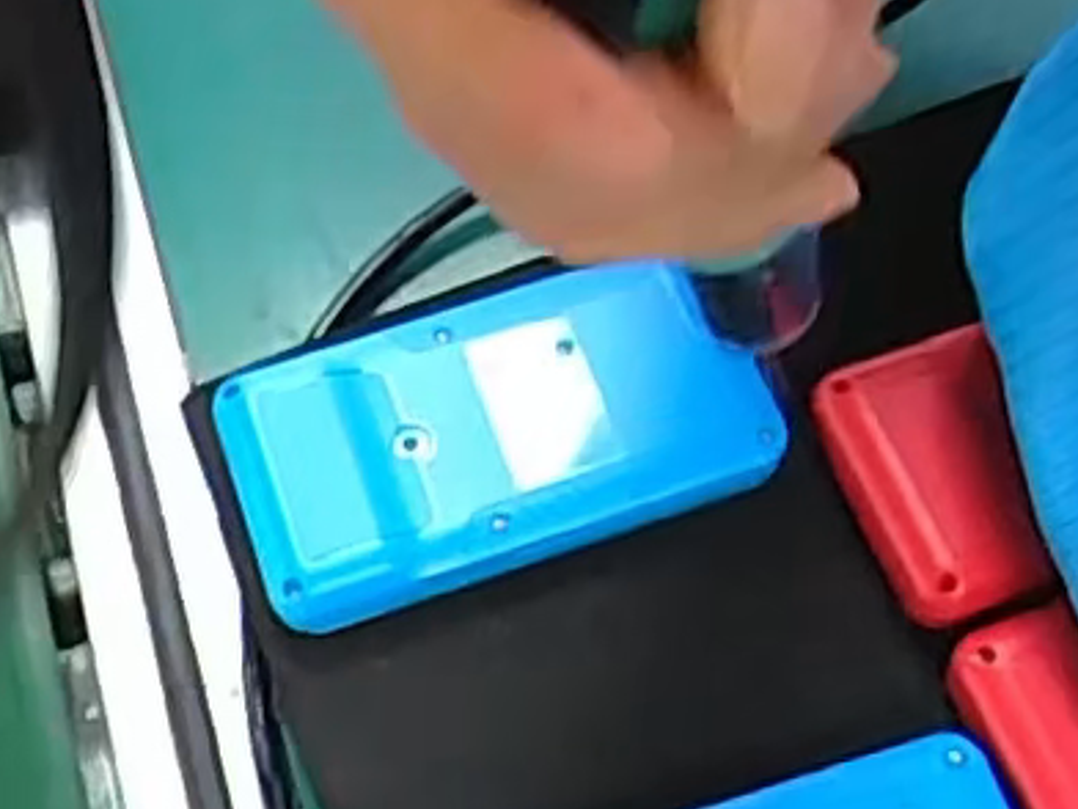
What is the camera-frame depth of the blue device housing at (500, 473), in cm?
36.1
